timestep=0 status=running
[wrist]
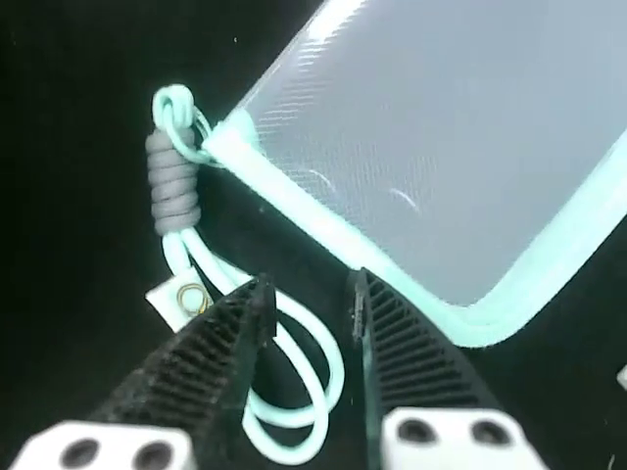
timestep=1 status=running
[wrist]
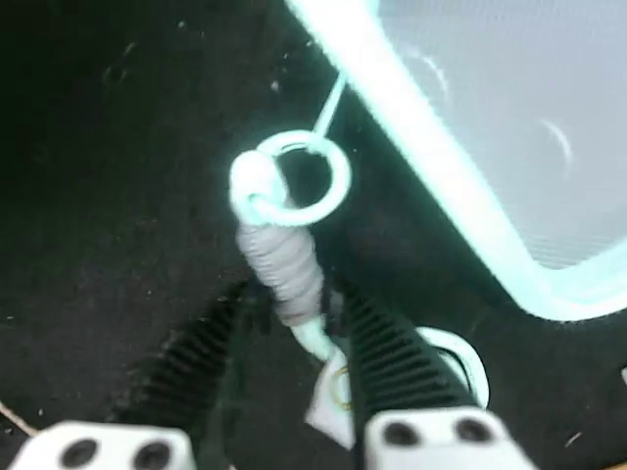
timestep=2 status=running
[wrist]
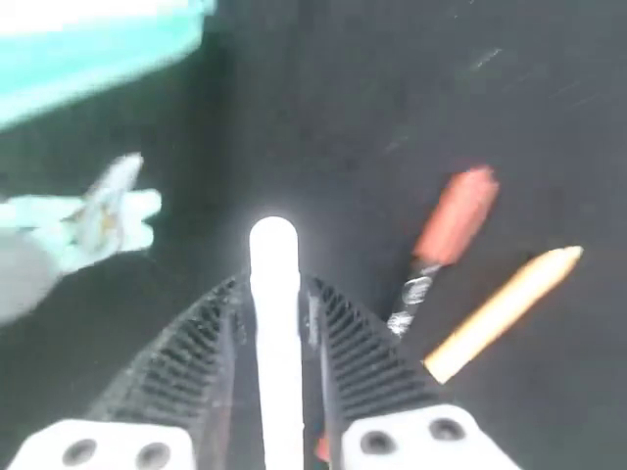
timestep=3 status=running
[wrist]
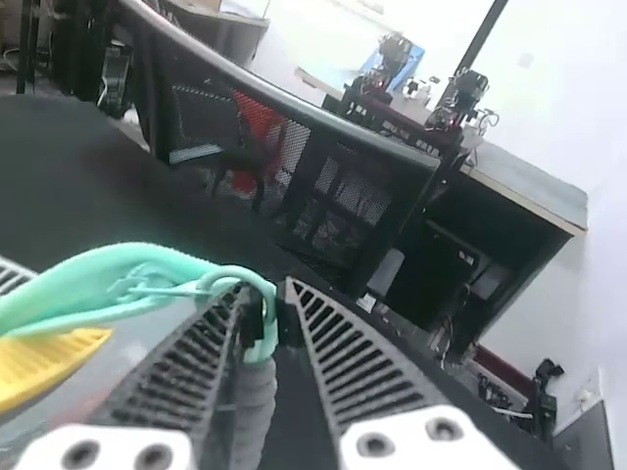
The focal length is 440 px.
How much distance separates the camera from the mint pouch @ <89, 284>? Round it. About 0.14 meters.
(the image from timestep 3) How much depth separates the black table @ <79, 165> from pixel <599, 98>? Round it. About 1.08 meters.
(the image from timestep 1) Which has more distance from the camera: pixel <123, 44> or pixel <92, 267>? Pixel <92, 267>.
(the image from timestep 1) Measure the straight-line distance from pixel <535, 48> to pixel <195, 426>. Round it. About 0.12 meters.
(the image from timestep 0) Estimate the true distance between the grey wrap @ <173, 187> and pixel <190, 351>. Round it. About 0.07 meters.
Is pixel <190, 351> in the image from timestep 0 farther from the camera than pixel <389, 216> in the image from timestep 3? No.
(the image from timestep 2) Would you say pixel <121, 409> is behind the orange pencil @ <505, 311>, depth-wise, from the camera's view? No.
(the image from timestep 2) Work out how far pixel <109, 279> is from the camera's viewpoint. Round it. About 0.19 meters.
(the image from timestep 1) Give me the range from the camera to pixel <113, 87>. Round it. About 0.12 meters.
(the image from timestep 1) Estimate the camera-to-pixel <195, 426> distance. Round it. About 0.08 meters.
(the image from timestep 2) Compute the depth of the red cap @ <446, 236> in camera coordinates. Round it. About 0.19 meters.
